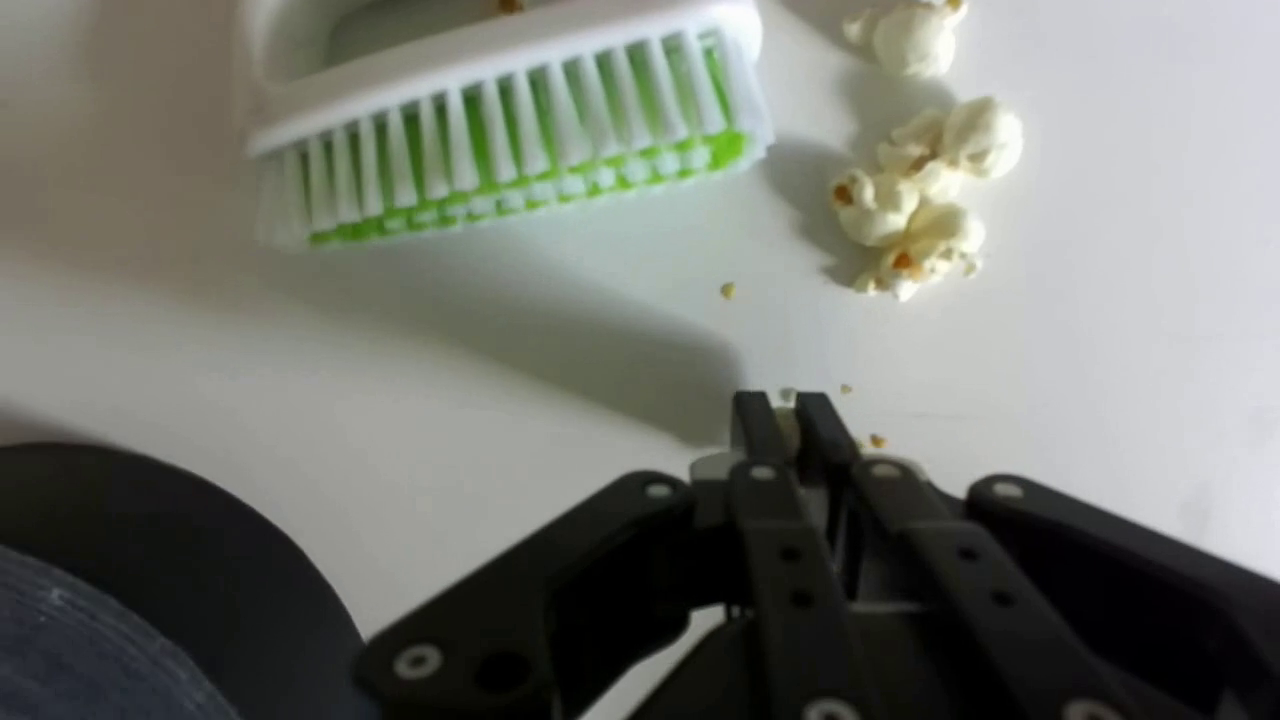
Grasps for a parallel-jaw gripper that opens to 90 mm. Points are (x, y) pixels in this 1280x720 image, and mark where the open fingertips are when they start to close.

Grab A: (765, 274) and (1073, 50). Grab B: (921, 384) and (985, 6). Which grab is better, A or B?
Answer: A

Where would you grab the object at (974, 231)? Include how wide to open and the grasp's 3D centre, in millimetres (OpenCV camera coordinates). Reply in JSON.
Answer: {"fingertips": [[769, 293], [1103, 92]], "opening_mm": 84, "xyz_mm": [64, -38, 165]}

